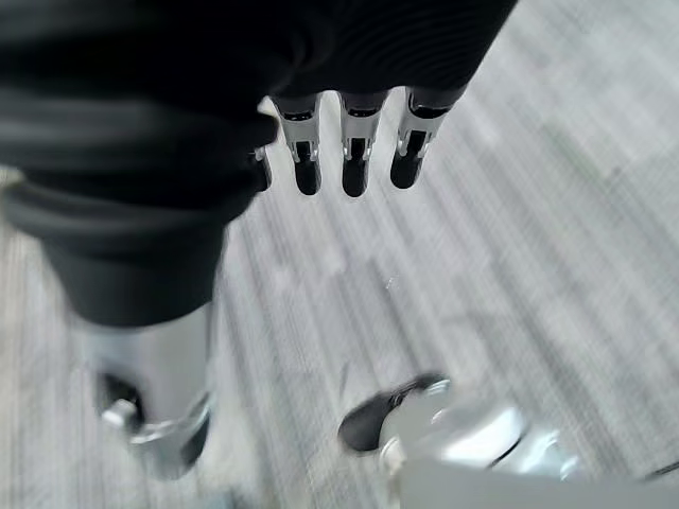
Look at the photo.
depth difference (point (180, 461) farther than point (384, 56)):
6.0 cm
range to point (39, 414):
63.1 cm
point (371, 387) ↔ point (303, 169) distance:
44.1 cm
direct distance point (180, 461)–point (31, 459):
75.1 cm
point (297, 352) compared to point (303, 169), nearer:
point (303, 169)
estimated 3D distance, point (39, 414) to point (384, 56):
84.9 cm
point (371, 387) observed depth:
53.0 cm
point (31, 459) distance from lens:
61.5 cm
